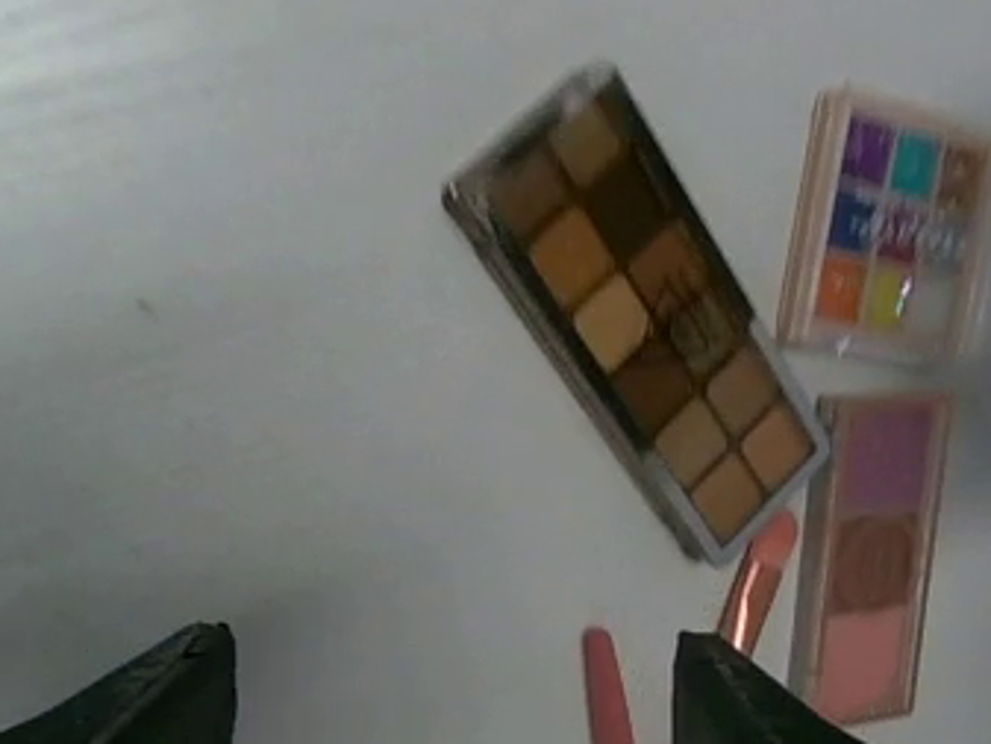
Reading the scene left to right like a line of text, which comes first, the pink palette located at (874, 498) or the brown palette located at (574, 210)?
the brown palette
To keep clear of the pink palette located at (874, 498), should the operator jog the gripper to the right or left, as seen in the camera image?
left
